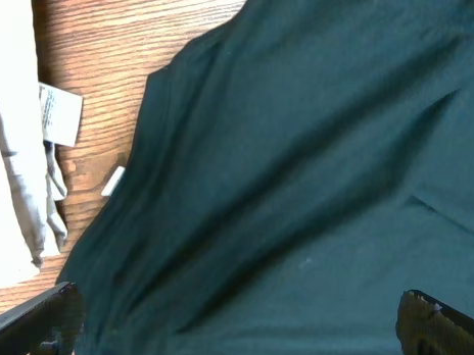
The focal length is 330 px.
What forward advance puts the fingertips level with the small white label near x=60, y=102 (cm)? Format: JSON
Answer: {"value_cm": 16.1}
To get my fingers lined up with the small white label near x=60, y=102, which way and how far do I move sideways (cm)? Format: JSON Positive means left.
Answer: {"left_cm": 12.7}
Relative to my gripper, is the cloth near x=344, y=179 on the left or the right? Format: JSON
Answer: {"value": "right"}
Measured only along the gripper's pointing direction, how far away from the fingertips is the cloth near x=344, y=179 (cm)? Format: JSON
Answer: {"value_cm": 16.2}
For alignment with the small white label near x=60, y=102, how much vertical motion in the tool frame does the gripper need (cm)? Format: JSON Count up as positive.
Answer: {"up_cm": 2.3}
